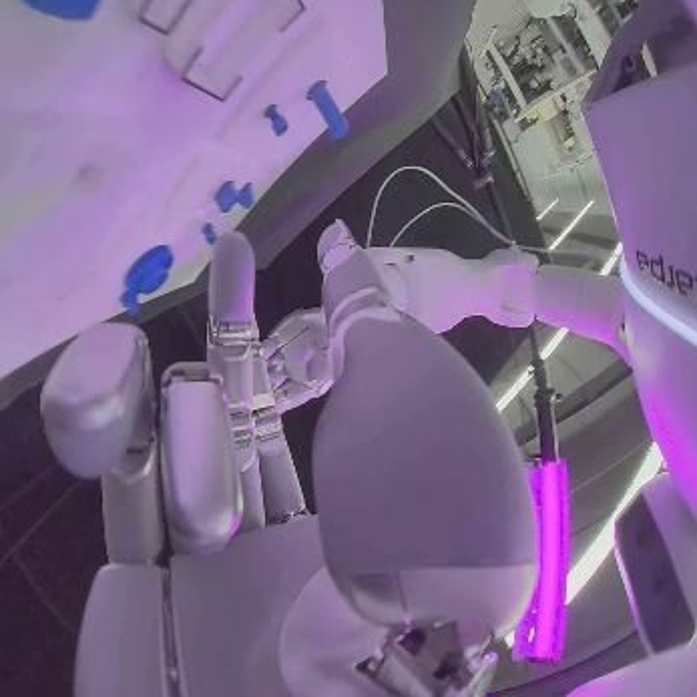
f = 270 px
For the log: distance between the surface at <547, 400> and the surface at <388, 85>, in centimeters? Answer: 66.4 cm
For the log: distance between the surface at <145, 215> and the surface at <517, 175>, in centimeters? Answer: 169.8 cm
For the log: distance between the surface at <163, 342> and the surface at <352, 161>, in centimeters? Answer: 72.8 cm
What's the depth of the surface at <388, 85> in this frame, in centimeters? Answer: 31.0 cm
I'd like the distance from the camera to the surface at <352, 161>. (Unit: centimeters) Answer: 51.7 cm
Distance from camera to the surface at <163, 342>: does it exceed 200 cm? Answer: no
